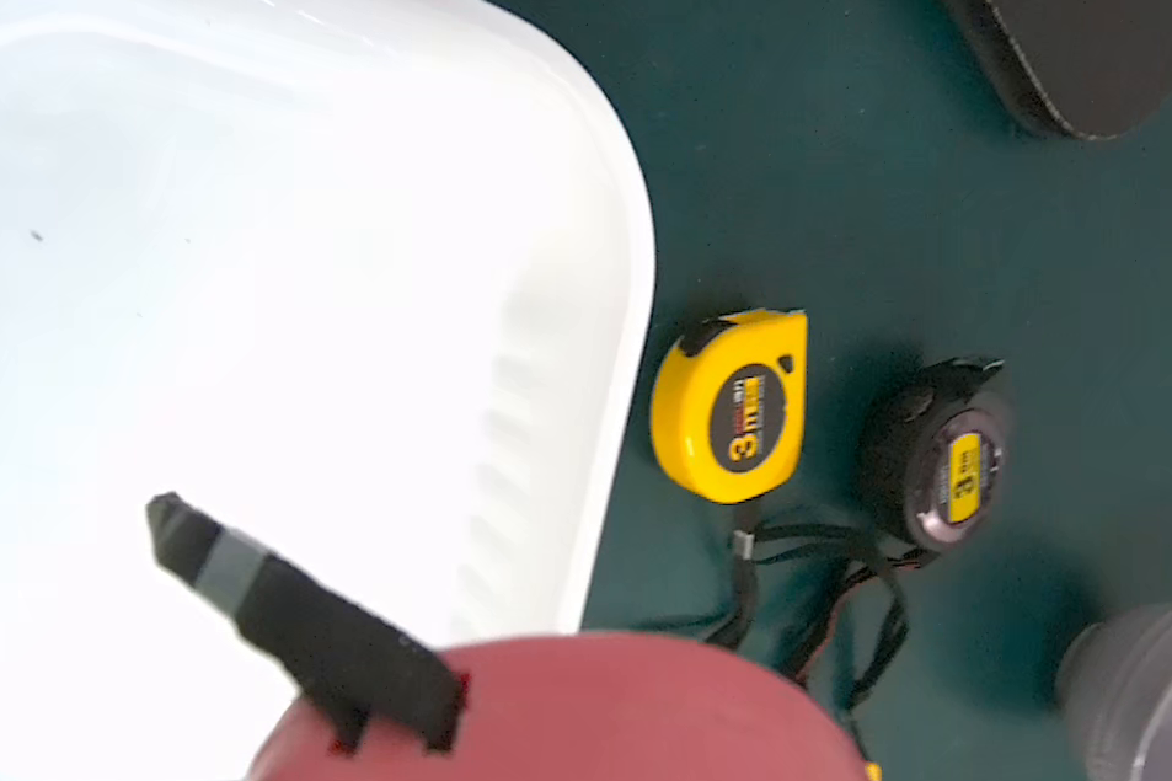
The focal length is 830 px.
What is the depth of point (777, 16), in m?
0.255
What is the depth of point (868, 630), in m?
0.366
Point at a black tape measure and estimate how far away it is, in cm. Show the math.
Location: (932, 459)
Edge pixels: (921, 549), (945, 362)
Size in the image = sqrt((945 - 921)**2 + (549 - 362)**2) = 189 px
Real size ~ 6.8 cm
Distance = focal length * real size / size in the image = 830 * 6.8 / 189 = 29.9 cm
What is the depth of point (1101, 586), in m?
0.449
